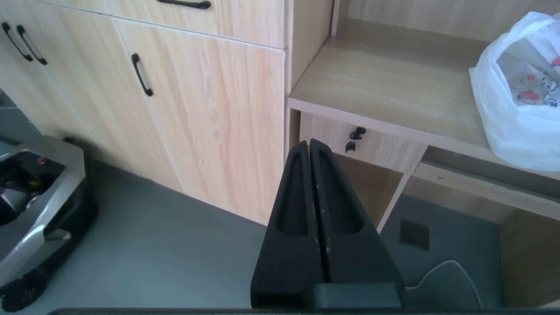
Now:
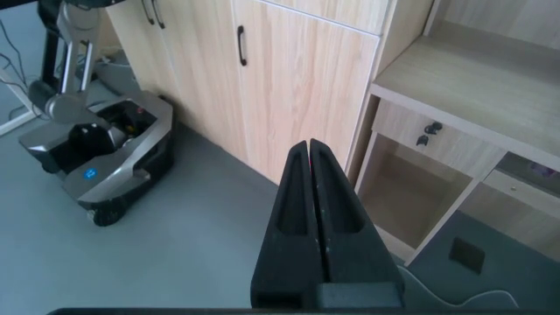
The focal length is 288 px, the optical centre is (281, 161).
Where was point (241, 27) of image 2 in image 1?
[135, 55]
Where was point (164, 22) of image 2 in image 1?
[45, 57]
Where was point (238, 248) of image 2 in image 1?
[190, 290]
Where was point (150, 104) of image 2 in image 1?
[54, 151]
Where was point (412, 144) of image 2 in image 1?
[342, 151]
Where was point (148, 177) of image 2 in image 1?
[67, 236]
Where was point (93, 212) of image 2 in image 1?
[1, 298]
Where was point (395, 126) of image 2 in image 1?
[321, 136]
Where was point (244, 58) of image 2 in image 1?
[148, 87]
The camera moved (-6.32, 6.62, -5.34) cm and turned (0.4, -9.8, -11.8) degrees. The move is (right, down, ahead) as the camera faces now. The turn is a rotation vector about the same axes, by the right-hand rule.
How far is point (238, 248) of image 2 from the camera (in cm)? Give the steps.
Same point in image 1: (190, 290)
Lens distortion: small
Without the rotation = (190, 290) rotated by (-0.4, 9.8, 11.8) degrees = (218, 271)
Disparity in y = 271 - 248 = 23 px
Pixels from centre = 271 - 161 = 110 px
Depth = (focal length × move down - pixels from centre × move ahead) / disparity = (288 × 6.62 - 110 × (-5.34)) / 23 = (1906.56 - (-587.4)) / 23 = 2493.96 / 23 = 108.4 cm
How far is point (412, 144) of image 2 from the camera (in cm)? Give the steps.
Same point in image 1: (342, 151)
Lens distortion: small
Without the rotation = (342, 151) rotated by (-0.4, 9.8, 11.8) degrees = (396, 171)
Disparity in y = 171 - 144 = 27 px
Pixels from centre = 171 - 161 = 10 px
Depth = (focal length × move down - pixels from centre × move ahead) / disparity = (288 × 6.62 - 10 × (-5.34)) / 27 = (1906.56 - (-53.4)) / 27 = 1959.96 / 27 = 72.6 cm
